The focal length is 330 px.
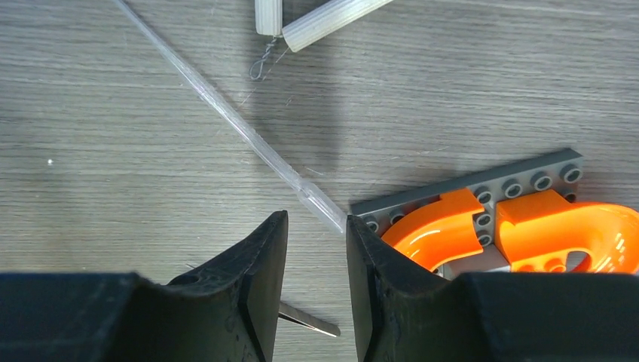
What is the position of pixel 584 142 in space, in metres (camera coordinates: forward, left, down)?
(0.181, -0.148, -0.022)

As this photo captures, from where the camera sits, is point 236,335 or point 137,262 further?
point 137,262

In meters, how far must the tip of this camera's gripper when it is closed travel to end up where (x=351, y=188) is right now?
0.04

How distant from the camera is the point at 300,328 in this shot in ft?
0.81

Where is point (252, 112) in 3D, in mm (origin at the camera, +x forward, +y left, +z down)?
(156, 33, -33)

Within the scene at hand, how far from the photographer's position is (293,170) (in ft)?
0.57

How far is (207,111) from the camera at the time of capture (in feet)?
0.51

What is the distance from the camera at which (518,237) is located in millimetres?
183

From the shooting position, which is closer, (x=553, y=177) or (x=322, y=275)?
(x=553, y=177)

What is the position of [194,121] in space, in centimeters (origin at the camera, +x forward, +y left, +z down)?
(15.6, 6.1, -2.9)

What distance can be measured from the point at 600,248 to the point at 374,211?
0.13m

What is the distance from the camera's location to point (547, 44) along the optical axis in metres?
0.15

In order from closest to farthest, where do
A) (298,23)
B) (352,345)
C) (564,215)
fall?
(298,23) → (564,215) → (352,345)

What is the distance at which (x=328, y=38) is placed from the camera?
14.2cm

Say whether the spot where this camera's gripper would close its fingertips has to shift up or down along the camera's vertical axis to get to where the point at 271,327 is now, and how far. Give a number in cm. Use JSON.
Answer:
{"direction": "down", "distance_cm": 3.0}

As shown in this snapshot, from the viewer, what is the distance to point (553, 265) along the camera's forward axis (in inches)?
7.15

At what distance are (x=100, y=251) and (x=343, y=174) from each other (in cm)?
15.1

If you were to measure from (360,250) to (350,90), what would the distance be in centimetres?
8.6

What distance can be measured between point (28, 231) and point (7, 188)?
0.03m

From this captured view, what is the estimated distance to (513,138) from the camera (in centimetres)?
17.6

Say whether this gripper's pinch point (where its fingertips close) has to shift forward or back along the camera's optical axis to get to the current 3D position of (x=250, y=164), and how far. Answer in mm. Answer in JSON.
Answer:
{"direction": "forward", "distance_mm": 21}

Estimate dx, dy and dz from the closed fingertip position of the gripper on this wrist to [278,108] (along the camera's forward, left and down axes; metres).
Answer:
(0.007, 0.018, -0.052)

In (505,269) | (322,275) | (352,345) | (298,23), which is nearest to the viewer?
(298,23)

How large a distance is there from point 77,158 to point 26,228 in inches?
2.34

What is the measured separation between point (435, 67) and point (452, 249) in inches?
3.80

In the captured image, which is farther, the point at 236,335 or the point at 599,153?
the point at 599,153

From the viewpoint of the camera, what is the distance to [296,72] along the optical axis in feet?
0.49
